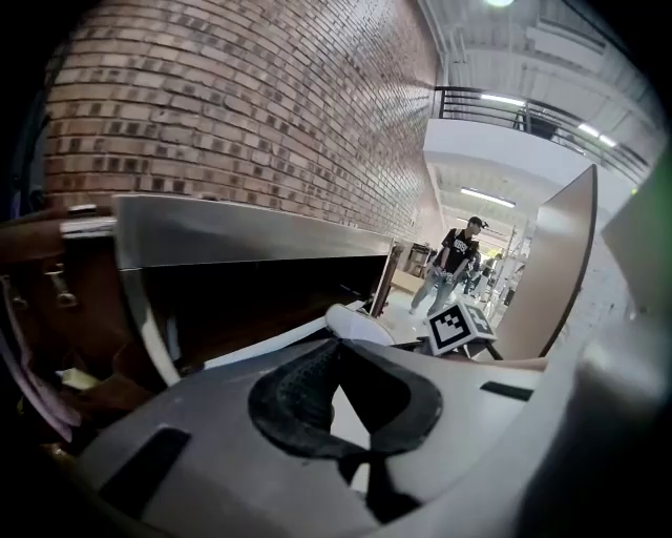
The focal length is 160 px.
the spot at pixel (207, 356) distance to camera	0.249 m
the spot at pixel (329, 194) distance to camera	0.940 m
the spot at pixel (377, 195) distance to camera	1.371 m
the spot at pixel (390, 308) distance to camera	2.498 m
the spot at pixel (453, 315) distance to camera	0.192 m
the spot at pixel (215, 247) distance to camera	0.164 m
